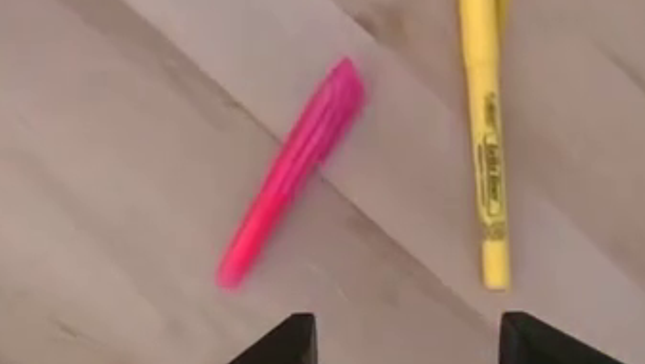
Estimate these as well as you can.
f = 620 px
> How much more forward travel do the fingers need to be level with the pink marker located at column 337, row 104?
11.2 centimeters.
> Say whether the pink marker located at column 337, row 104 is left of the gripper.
Yes.
